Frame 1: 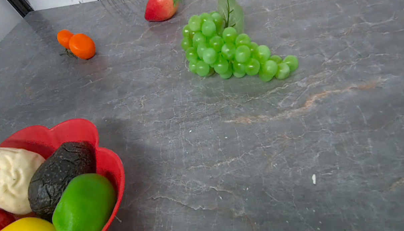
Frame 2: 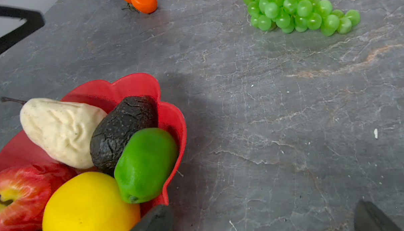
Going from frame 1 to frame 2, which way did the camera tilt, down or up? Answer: Down.
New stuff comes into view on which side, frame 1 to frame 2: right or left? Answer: Left.
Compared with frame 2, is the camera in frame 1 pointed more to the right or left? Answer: Right.
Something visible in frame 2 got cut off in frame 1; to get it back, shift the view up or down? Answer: Down.
